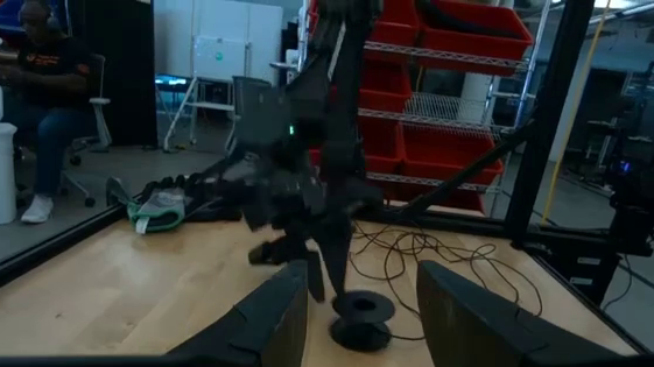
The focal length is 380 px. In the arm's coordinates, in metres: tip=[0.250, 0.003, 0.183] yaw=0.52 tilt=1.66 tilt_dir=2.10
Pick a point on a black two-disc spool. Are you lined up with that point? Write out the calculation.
Black two-disc spool: pixel (365, 309)
Spot straight below the gripper: below the image
Gap right in the image ≈ 0.047 m
Gap up in the image ≈ 0.254 m
Image right, in the arm's axes = (cos(yaw), sin(yaw)) = (cos(0.52), sin(0.52)) = (0.868, 0.497)
Image up, in the arm's axes = (-sin(yaw), cos(yaw)) = (-0.497, 0.868)
Move = gap right × image right + gap up × image up = 0.047 × (0.868, 0.497) + 0.254 × (-0.497, 0.868) = (-0.085, 0.244) m
Target = tip + move = (0.250, 0.003) + (-0.085, 0.244) = (0.165, 0.247) m
Length of the move = √((-0.085)² + 0.244²) = 0.258 m
Lined up (within 0.02 m)? 0.258 ≥ 0.02, so no
